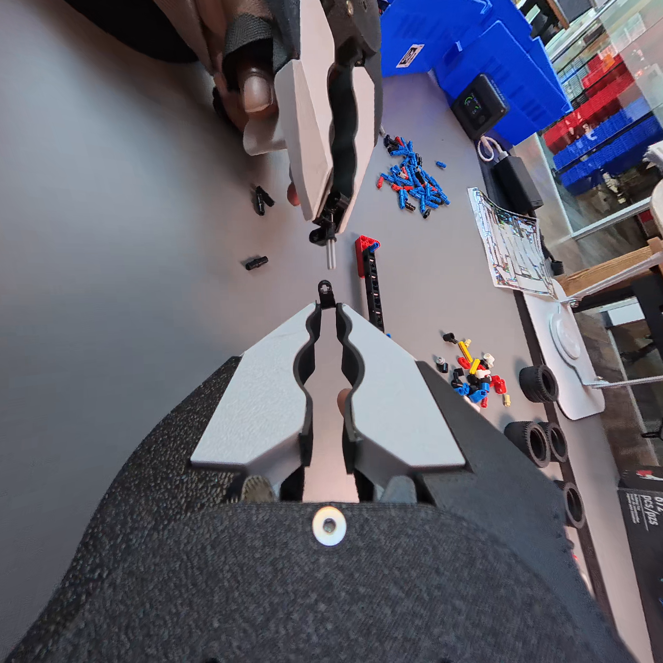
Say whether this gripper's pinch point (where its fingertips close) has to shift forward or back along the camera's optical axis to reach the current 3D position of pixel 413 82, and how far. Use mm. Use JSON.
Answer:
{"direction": "forward", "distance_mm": 278}

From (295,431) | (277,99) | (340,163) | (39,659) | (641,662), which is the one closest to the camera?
(39,659)

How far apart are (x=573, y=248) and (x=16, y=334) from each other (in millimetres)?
4316

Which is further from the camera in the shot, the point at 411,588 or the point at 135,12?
the point at 135,12

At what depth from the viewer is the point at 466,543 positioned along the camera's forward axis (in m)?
0.048

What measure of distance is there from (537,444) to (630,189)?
5.802 meters

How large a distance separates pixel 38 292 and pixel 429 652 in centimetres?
18.5

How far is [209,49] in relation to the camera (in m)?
0.183

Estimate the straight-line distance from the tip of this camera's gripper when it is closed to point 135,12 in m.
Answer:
0.239

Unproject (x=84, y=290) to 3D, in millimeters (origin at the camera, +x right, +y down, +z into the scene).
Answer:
(-123, -20, 139)

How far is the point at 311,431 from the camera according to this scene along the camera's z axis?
0.246 ft

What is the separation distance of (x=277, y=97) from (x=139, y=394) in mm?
156

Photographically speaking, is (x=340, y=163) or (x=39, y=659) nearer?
(x=39, y=659)

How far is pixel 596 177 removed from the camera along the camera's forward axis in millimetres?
3842

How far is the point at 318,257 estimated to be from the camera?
227mm

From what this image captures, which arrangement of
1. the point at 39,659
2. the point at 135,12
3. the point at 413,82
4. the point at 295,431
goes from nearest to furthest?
1. the point at 39,659
2. the point at 295,431
3. the point at 135,12
4. the point at 413,82

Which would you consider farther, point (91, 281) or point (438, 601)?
point (91, 281)

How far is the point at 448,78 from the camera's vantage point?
1.538 feet

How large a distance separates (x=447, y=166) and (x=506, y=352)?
278 millimetres

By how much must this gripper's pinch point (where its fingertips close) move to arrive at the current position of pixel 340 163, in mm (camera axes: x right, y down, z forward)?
(5, -81, 6)

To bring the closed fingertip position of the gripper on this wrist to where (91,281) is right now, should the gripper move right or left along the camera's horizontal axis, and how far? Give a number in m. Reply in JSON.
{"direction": "left", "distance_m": 0.122}

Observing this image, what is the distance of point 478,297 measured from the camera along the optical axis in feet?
1.124

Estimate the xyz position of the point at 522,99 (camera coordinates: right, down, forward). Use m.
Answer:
(0.352, -0.428, 0.512)

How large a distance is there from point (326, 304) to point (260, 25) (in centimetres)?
13.4

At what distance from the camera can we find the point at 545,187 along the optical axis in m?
3.372

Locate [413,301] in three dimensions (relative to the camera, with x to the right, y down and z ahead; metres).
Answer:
(0.080, -0.030, 0.273)

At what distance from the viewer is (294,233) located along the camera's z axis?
220mm
